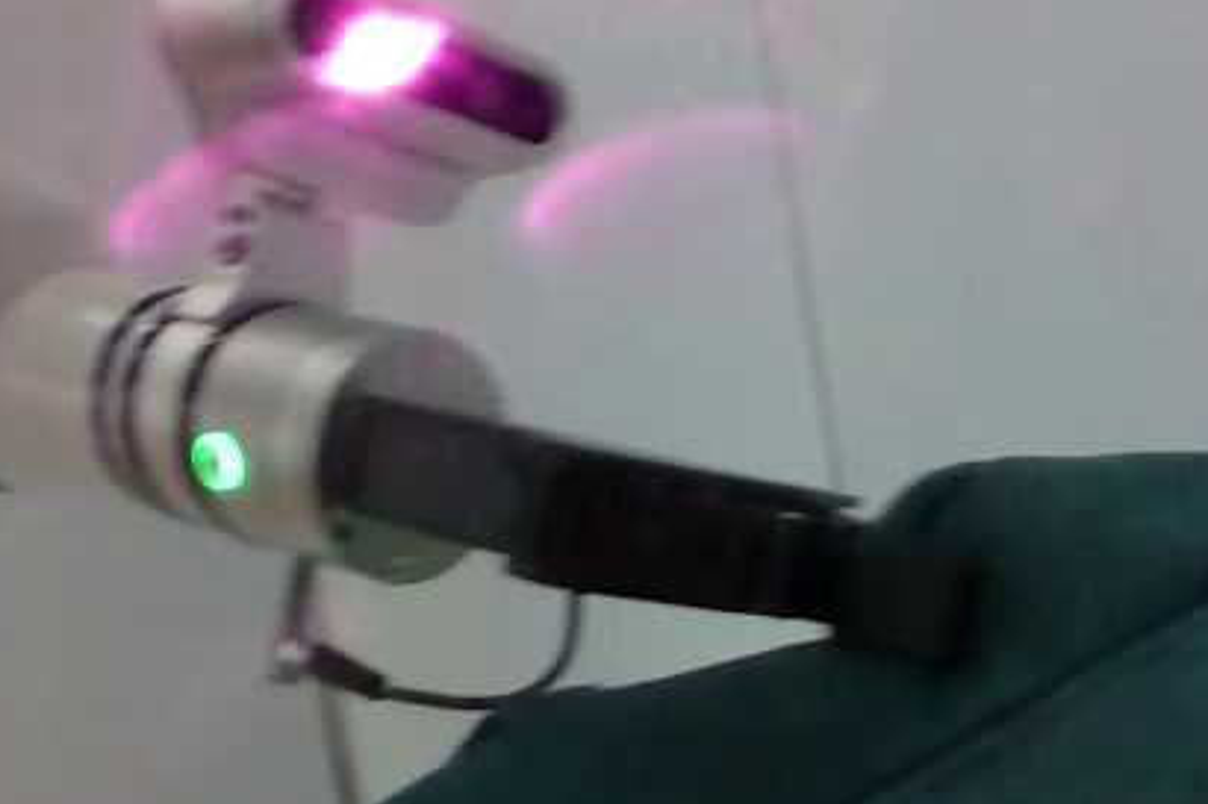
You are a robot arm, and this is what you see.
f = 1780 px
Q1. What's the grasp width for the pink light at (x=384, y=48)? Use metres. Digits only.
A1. 0.016

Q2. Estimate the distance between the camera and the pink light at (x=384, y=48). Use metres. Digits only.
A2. 0.381

